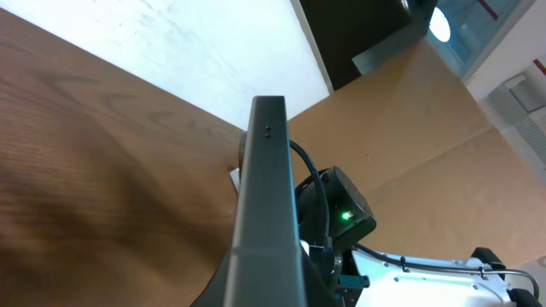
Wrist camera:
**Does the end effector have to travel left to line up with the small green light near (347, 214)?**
Nope

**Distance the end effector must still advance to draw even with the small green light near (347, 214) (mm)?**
123mm

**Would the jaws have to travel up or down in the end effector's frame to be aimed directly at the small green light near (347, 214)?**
Down

